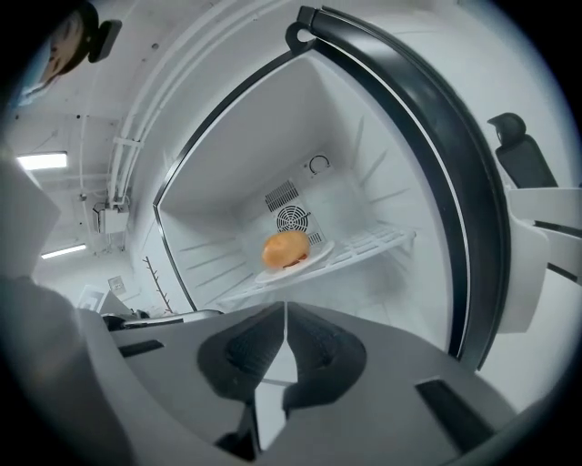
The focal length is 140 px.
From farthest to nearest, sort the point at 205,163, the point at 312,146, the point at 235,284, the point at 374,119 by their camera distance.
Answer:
the point at 235,284
the point at 312,146
the point at 205,163
the point at 374,119

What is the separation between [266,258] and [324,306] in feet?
0.777

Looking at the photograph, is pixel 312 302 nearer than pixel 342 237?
No

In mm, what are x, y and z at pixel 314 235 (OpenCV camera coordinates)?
(63, 2, 332)

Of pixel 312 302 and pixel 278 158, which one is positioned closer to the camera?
pixel 278 158

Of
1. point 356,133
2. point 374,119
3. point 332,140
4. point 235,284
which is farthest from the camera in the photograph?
point 235,284

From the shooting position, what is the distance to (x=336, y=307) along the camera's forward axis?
0.325 meters

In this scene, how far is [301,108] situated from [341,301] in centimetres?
41.7

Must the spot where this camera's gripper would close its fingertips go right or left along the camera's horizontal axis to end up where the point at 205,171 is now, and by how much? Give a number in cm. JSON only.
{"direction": "left", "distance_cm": 14.3}

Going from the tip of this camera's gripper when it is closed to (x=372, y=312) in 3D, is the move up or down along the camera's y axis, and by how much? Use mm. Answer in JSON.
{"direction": "down", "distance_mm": 113}

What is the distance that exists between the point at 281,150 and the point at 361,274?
1.095ft

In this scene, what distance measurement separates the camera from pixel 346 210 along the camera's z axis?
29.7 cm

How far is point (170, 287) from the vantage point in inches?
53.66

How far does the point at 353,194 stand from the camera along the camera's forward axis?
11.24 inches

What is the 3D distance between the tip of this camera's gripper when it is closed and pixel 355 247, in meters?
0.135

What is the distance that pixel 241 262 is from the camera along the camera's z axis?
373mm

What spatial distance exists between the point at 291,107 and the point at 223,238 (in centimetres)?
33.0

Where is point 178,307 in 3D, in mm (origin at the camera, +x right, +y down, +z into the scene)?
(-1440, 958, 1403)

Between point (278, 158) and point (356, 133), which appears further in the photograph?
point (278, 158)

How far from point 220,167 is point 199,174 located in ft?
0.133

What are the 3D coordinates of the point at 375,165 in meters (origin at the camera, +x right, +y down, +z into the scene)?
(0.105, -0.084, 0.141)

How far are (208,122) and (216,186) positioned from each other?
14.8cm

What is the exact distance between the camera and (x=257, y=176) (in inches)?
12.44

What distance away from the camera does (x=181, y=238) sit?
251 millimetres

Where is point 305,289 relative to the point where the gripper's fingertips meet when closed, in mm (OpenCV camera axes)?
(53, 100, 256)

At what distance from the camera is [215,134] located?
0.156 metres

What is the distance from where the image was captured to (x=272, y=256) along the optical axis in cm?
22.5
